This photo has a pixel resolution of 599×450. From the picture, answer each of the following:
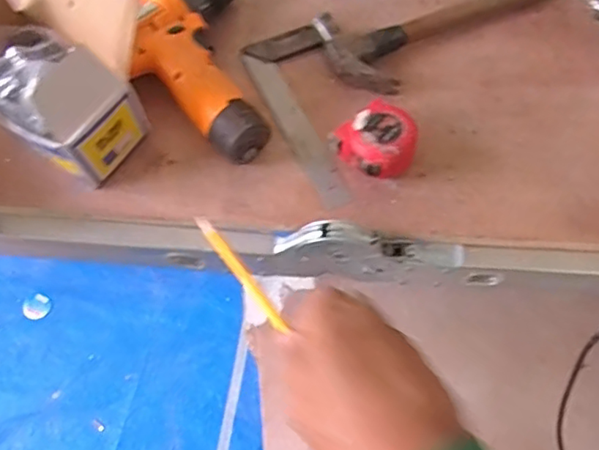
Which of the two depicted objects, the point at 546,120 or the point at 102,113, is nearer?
the point at 102,113

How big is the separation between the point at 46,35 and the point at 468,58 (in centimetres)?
39.5

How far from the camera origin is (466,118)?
56.3cm

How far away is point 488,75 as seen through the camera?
1.919 feet

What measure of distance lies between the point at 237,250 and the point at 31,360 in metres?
1.086

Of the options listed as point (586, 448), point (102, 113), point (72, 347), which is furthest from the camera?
point (72, 347)

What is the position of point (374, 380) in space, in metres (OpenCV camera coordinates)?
(0.038, 0.079, 0.297)

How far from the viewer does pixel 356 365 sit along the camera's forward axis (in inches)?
11.92

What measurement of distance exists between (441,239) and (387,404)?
0.258m

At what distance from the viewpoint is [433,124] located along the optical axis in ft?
1.829

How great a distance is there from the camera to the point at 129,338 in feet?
4.680

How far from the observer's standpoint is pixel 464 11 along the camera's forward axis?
1.942 ft

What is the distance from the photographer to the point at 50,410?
1361 mm

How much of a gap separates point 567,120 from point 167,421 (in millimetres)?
1133

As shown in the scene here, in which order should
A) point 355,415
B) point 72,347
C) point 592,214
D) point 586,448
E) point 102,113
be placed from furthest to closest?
point 72,347
point 586,448
point 592,214
point 102,113
point 355,415

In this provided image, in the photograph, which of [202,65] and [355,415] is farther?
[202,65]

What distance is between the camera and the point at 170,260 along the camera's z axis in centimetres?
55.3

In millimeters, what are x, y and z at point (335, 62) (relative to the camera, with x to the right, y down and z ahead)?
(35, -158, 566)

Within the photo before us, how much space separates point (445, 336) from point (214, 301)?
710 millimetres

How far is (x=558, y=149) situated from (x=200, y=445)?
1091mm

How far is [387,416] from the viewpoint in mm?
285

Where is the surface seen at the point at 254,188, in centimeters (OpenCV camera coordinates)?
(-4.1, -3.3, 53.1)

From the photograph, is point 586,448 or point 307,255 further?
point 586,448
